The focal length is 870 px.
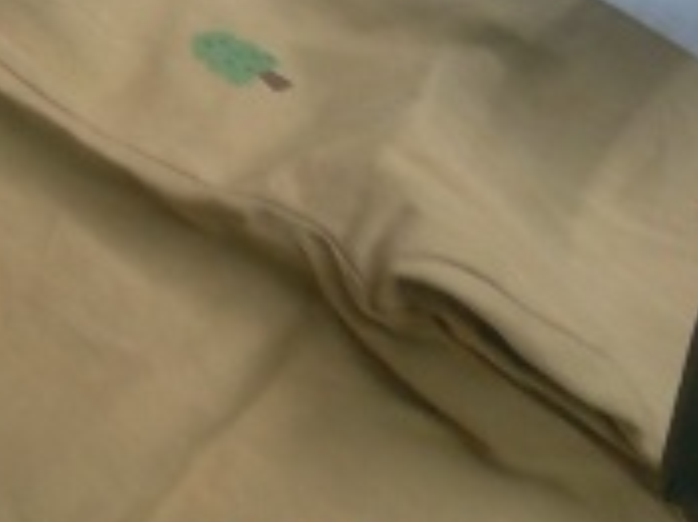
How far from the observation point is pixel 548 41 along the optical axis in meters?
0.327

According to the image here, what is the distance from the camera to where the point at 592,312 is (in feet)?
0.808

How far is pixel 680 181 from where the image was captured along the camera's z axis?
11.69 inches

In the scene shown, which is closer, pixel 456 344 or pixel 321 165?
pixel 456 344

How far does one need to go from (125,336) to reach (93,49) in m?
0.100

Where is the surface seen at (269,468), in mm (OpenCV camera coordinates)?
(-17, 45, 185)

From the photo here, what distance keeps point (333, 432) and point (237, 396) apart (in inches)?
0.90

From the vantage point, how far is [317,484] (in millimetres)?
187

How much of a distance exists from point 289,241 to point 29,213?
0.064 m

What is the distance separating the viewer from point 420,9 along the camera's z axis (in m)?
0.311

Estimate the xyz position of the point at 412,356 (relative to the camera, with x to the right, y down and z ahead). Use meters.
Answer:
(0.014, 0.022, 0.205)

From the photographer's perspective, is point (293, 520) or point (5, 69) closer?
point (293, 520)

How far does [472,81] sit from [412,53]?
2.1cm

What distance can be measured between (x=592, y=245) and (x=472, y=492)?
0.309ft

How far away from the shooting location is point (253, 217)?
0.699 ft

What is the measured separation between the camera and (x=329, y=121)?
0.837ft

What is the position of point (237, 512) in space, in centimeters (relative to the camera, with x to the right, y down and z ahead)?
(-2.3, 5.2, 17.7)

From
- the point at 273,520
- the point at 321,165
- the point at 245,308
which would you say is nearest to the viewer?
the point at 273,520

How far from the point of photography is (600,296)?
25.2cm

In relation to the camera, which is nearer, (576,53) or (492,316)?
(492,316)

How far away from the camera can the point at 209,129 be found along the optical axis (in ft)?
0.776

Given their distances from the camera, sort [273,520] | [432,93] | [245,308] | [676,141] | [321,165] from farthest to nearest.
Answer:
1. [676,141]
2. [432,93]
3. [321,165]
4. [245,308]
5. [273,520]

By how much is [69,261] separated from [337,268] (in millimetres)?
63
